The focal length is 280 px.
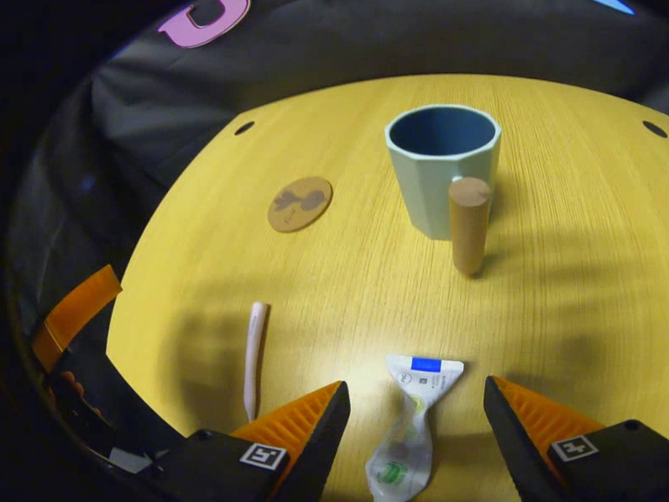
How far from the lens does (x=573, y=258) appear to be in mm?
159

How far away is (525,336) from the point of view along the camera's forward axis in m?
0.15

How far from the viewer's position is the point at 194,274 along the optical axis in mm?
341

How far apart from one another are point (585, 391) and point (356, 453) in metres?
0.18

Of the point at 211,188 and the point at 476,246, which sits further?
the point at 211,188

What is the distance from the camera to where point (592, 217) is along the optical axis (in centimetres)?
16.6

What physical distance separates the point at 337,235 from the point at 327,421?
20.0cm

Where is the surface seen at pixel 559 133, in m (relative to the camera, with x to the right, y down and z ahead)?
(0.274, -0.191, 0.231)

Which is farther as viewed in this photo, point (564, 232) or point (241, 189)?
point (241, 189)

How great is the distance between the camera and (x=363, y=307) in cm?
21.7

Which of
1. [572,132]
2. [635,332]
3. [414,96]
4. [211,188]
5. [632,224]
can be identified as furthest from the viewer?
[211,188]

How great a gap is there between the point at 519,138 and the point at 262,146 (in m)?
0.42

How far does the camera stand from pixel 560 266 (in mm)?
161

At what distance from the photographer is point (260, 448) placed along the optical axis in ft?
0.23

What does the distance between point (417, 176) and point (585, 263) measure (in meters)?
0.17

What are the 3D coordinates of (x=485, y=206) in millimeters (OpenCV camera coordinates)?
(72, -27, 115)

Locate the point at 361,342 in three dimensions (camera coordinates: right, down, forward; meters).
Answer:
(0.019, 0.081, 0.202)

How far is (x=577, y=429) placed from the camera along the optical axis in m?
0.05

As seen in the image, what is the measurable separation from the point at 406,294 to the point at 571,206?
190mm

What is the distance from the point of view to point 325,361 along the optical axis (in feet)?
0.67

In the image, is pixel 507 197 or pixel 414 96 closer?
pixel 507 197

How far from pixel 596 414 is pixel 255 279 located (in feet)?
1.13

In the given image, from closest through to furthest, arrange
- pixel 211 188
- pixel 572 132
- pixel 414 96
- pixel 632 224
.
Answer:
pixel 632 224
pixel 572 132
pixel 414 96
pixel 211 188
